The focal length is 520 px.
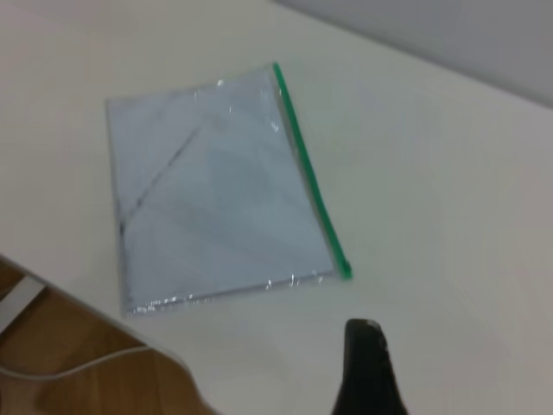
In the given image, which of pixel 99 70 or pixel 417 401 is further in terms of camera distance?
pixel 99 70

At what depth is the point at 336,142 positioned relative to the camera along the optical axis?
2.250 feet

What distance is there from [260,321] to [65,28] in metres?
0.54

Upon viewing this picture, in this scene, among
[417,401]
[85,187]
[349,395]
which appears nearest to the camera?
[349,395]

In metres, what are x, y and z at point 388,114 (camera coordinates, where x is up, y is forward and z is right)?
(0.134, 0.724, 0.160)

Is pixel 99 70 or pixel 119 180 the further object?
pixel 99 70

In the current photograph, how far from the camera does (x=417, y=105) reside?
74.2 cm

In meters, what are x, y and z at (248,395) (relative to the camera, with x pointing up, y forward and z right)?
(-0.168, 0.483, -0.021)

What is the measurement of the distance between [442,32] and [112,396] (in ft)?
3.56

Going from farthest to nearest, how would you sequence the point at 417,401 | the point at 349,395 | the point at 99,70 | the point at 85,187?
the point at 99,70 → the point at 85,187 → the point at 417,401 → the point at 349,395

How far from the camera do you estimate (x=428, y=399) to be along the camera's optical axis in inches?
19.47

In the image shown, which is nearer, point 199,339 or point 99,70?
point 199,339

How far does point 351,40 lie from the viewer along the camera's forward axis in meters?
0.82

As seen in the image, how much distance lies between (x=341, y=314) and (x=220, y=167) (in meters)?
0.23

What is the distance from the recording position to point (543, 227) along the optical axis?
0.63 m

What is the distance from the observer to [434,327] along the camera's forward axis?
53.9 cm

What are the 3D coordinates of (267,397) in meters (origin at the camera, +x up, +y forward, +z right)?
(-0.170, 0.484, -0.004)

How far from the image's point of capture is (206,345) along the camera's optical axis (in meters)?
0.51

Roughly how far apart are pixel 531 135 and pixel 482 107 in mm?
76

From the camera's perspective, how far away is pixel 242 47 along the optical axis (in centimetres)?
78.8

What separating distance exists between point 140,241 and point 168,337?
117mm

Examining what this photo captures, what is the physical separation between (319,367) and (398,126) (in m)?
0.36

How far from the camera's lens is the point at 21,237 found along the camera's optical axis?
0.56m
